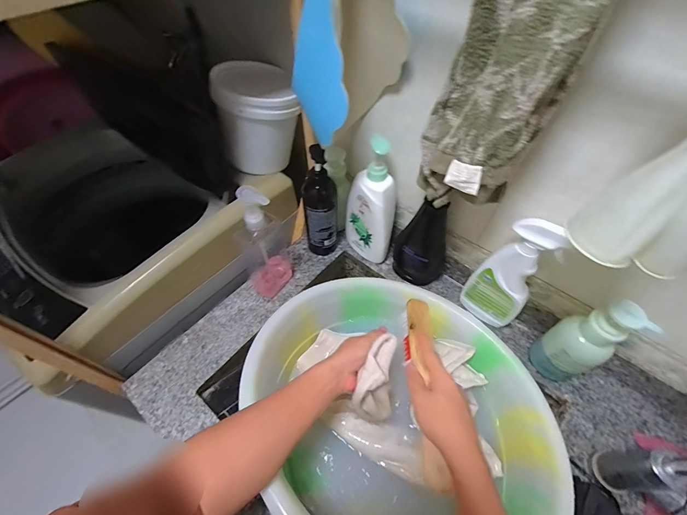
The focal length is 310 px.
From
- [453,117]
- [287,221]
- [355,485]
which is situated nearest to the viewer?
[453,117]

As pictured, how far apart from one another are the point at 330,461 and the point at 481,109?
0.545 meters

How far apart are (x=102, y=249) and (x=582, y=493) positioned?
1.205m

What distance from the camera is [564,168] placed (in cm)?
40.3

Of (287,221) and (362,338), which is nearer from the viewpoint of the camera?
(362,338)

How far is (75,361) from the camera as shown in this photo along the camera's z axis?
0.453 metres

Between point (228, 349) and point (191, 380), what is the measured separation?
75 millimetres

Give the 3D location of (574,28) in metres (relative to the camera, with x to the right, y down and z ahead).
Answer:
(0.177, -0.176, 0.240)

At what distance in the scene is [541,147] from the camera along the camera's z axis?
0.406 m

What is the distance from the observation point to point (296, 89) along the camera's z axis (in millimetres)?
441

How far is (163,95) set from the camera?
29.80 inches

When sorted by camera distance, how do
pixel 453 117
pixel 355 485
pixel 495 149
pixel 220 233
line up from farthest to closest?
pixel 220 233, pixel 355 485, pixel 453 117, pixel 495 149

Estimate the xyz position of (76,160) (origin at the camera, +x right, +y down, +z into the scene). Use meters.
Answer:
(-0.637, -0.232, 0.744)

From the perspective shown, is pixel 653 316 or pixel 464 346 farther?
pixel 464 346

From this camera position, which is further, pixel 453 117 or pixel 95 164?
pixel 95 164

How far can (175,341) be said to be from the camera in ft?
1.904

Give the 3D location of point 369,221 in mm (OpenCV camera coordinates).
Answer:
(50, -69, 601)

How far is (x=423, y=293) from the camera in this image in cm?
63.3

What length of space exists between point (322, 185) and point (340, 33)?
0.231 metres

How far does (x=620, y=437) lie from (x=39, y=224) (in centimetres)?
126.2

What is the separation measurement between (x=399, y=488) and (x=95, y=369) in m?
0.510

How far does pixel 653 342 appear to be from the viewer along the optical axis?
1.531 feet

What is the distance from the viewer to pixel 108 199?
829 mm
